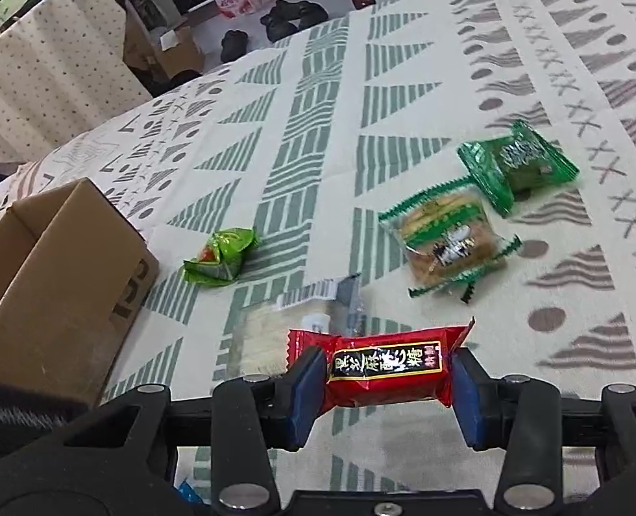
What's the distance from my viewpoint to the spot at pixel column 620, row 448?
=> about 0.064 m
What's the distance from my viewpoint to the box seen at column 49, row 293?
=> about 0.278 m
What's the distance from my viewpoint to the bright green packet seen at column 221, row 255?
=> about 0.318 m
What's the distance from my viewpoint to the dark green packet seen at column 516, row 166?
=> about 0.247 m
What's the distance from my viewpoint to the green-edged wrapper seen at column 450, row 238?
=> about 0.231 m
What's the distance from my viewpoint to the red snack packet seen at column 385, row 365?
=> about 0.134 m
